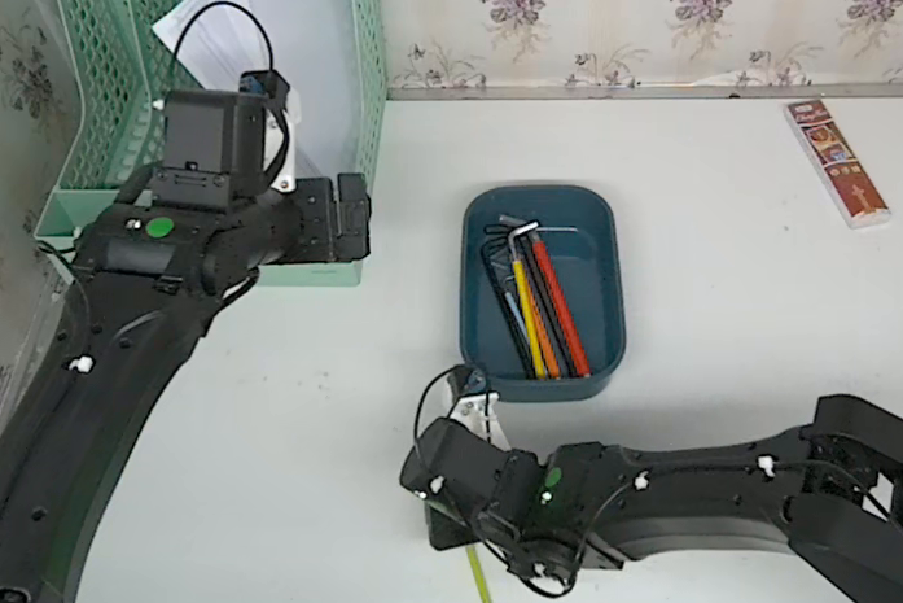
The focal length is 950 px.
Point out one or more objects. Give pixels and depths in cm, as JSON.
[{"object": "large black hex key", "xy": [498, 258], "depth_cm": 106.4}]
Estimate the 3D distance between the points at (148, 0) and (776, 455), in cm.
85.2
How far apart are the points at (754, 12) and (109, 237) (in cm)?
87.4
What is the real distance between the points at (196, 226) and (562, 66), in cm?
76.1
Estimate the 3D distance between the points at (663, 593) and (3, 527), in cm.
58.4
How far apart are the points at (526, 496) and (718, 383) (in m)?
0.345
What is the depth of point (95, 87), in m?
1.103
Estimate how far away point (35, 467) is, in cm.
44.4
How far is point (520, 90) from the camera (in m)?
1.272
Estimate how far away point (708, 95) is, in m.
1.254
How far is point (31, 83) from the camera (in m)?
1.090
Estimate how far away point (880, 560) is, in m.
0.474
